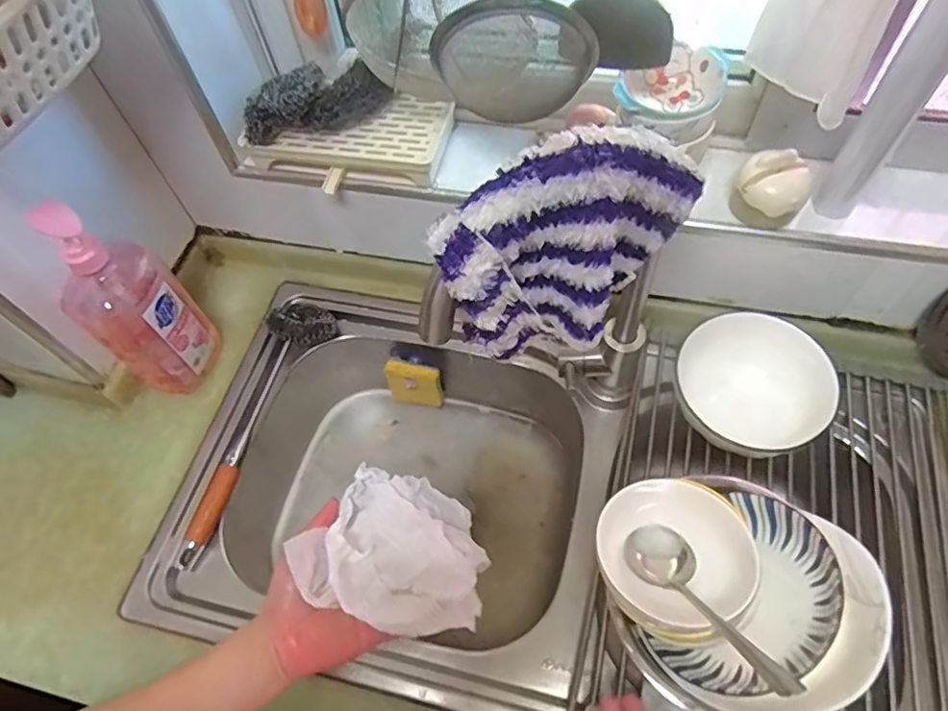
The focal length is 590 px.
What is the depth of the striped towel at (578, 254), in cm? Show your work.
Endpoints: (462, 330), (681, 150)
Actual span: about 19.2 cm
Span in the image = sqrt((681 - 462)^2 + (330 - 150)^2) = 283 px
Distance from the camera = focal length * actual span / span in the image = 590 * 19.2 / 283 = 40.0 cm
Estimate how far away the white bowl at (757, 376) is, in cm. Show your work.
Endpoints: (674, 384), (840, 384)
Actual span: about 17.3 cm
Span in the image = 840 - 674 = 166 px
Distance from the camera = focal length * actual span / span in the image = 590 * 17.3 / 166 = 61.5 cm
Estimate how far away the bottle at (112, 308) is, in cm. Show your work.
Endpoints: (27, 212), (209, 370)
Actual span: about 25.6 cm
Span in the image = sqrt((209 - 27)^2 + (370 - 212)^2) = 241 px
Distance from the camera = focal length * actual span / span in the image = 590 * 25.6 / 241 = 62.7 cm
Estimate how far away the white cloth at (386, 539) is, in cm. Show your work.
Endpoints: (283, 549), (484, 550)
Actual span: about 15.1 cm
Span in the image = sqrt((484 - 283)^2 + (550 - 549)^2) = 201 px
Distance from the camera = focal length * actual span / span in the image = 590 * 15.1 / 201 = 44.3 cm
